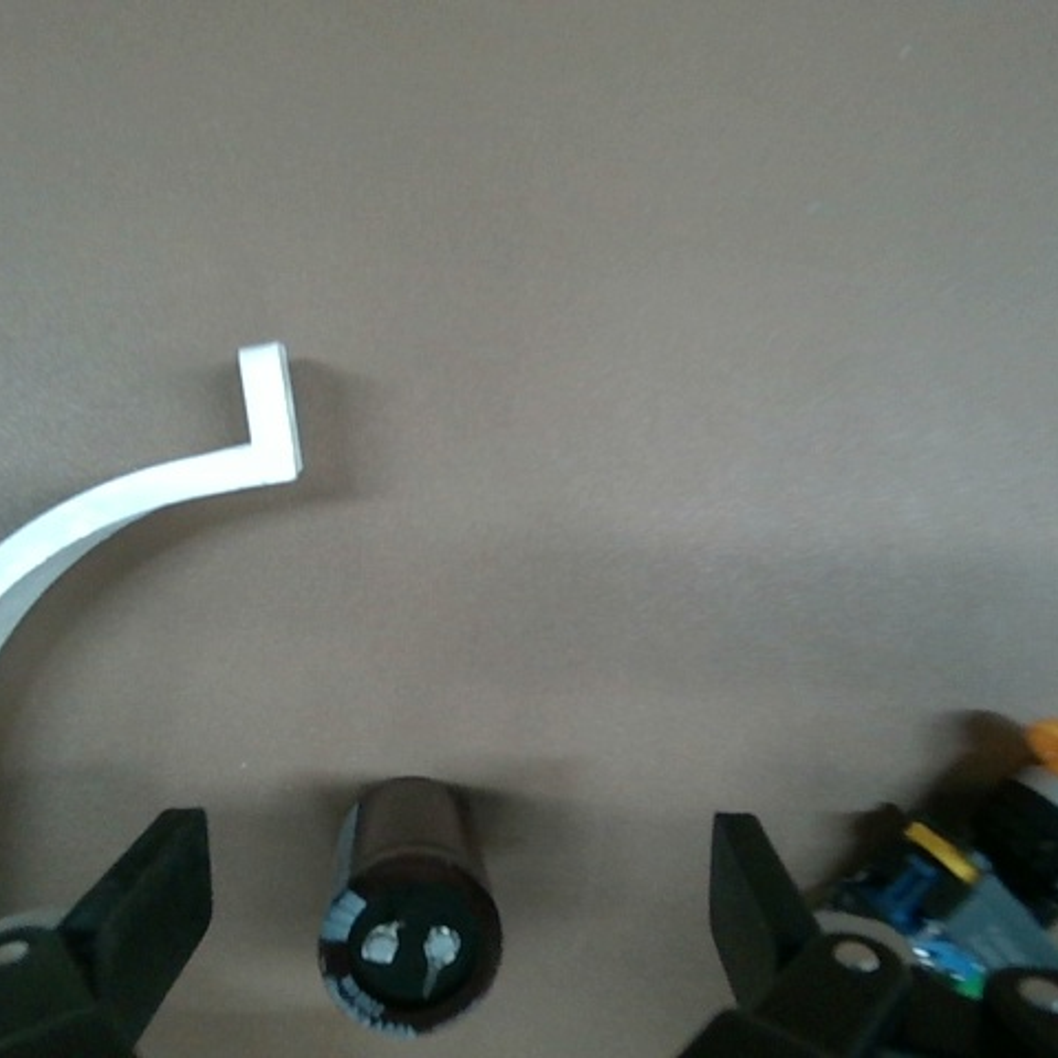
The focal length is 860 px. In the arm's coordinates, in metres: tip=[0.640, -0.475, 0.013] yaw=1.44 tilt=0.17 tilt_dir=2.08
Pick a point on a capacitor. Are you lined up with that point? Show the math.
Capacitor: at (408, 909)
Going straight down, the gripper lands at: (460, 861)
Error right in the picture: about -0.011 m
Error up in the picture: about 0.005 m (measured in the arm's xy plane; from this camera angle, the point appears below the landing spot)
Picture right, in the arm's axes = (cos(yaw), sin(yaw)) = (cos(1.44), sin(1.44)) = (0.130, 0.991)
Picture up, in the arm's axes = (-sin(yaw), cos(yaw)) = (-0.991, 0.130)
Move = error right * picture right + error up * picture up = -0.011 * (0.130, 0.991) + 0.005 * (-0.991, 0.130) = (-0.006, -0.010) m
Goal = tip + move = (0.640, -0.475) + (-0.006, -0.010) = (0.634, -0.485) m
Distance to move = sqrt((-0.006)^2 + (-0.010)^2) = 0.012 m
Lined up (within 0.02 m)? 0.012 < 0.02, so yes
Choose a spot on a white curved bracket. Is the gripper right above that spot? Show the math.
White curved bracket: at (14, 598)
Going straight down, the gripper lands at: (460, 861)
Error right in the picture: about -0.079 m
Error up in the picture: about 0.053 m
Picture right, in the arm's axes = (cos(yaw), sin(yaw)) = (cos(1.44), sin(1.44)) = (0.130, 0.991)
Picture up, in the arm's axes = (-sin(yaw), cos(yaw)) = (-0.991, 0.130)
Move = error right * picture right + error up * picture up = -0.079 * (0.130, 0.991) + 0.053 * (-0.991, 0.130) = (-0.063, -0.071) m
Goal = tip + move = (0.640, -0.475) + (-0.063, -0.071) = (0.577, -0.546) m
Distance to move = sqrt((-0.063)^2 + (-0.071)^2) = 0.095 m
Lined up (within 0.02 m)? 0.095 >= 0.02, so no
